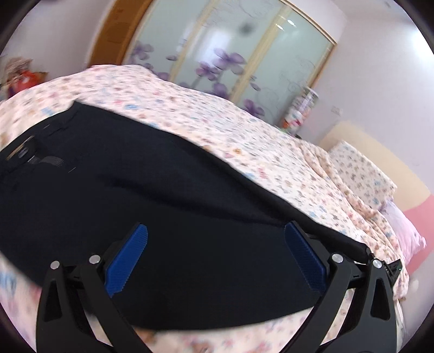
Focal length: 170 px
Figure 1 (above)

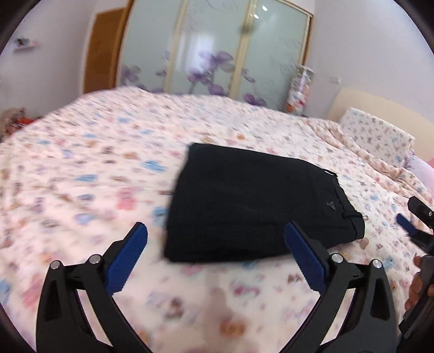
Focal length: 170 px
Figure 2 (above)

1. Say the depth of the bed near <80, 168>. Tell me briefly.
Somewhere near 241 millimeters.
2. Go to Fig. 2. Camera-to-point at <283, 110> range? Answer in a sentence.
It's roughly 1986 millimeters from the lens.
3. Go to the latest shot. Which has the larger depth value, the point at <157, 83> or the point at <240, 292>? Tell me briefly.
The point at <157, 83>, I'd say.
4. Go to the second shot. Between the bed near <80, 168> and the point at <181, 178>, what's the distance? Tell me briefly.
Best guess: 207 millimeters.
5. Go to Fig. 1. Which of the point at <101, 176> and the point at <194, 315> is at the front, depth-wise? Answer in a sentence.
Pretty sure it's the point at <194, 315>.
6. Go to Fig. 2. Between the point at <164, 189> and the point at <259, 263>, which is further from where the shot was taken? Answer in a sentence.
The farther one is the point at <164, 189>.
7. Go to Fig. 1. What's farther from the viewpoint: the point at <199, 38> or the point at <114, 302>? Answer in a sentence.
The point at <199, 38>, it's more distant.
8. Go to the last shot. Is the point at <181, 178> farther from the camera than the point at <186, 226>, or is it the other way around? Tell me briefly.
Probably the point at <181, 178>.
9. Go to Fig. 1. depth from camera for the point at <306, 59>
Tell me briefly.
Close to 1625 millimeters.
